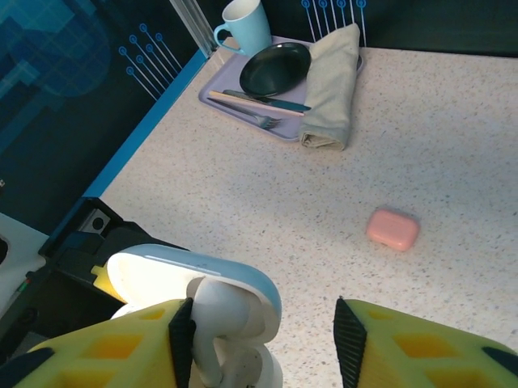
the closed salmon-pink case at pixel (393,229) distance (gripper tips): 34 cm
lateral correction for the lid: Left by 2 cm
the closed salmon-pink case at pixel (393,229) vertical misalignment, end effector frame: Down by 14 cm
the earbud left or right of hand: Left
